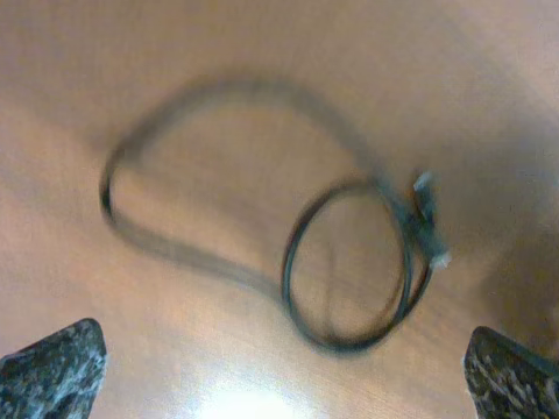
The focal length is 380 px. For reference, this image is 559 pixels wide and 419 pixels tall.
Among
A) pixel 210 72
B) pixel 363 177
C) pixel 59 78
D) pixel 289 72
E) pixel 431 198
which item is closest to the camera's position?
pixel 59 78

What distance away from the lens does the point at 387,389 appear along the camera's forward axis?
0.330 meters

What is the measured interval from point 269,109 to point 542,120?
306 mm

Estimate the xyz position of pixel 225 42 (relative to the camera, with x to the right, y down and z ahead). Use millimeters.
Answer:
(-38, -118, 269)

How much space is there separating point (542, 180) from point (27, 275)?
0.468m

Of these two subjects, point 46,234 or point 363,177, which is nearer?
point 46,234

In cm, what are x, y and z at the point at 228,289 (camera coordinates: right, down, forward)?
(-3.7, 5.8, 27.6)

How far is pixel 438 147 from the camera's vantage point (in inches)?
13.39

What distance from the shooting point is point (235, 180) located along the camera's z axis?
0.903 feet

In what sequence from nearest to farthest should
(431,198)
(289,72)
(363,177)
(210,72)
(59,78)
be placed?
(59,78) → (210,72) → (289,72) → (363,177) → (431,198)

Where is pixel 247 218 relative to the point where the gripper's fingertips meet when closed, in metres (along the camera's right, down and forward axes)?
(-0.026, -0.028, 0.184)

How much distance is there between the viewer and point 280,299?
0.291 meters

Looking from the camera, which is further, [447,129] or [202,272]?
[447,129]

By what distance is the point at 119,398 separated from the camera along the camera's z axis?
25.3cm

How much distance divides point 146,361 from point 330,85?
0.244m

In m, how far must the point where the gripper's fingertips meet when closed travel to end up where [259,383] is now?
0.217

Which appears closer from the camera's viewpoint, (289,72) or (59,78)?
(59,78)

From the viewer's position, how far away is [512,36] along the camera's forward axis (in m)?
0.370

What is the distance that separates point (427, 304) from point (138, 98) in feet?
0.966

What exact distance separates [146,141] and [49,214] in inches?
2.90

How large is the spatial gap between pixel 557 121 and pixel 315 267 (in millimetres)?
324

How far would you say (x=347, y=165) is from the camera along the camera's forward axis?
30.7cm

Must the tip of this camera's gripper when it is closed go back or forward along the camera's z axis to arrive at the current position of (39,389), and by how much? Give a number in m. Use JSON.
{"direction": "back", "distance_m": 0.024}

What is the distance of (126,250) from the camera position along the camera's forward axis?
251mm

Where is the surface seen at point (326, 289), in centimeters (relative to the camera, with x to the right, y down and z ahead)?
(3.8, 6.5, 30.5)

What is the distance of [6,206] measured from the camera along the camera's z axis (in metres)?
0.227

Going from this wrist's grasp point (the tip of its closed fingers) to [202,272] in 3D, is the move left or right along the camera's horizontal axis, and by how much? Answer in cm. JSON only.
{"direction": "left", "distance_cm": 5.7}
